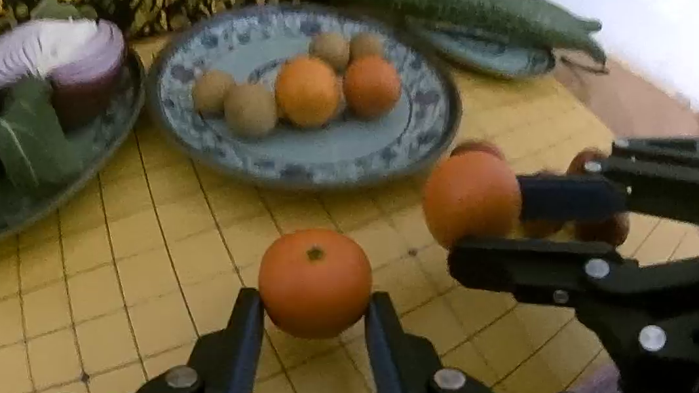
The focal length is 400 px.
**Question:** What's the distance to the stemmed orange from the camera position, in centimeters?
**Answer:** 10.6

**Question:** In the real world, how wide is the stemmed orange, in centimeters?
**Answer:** 3.3

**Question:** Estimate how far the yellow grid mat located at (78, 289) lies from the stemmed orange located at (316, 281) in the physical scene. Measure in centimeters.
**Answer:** 10.2

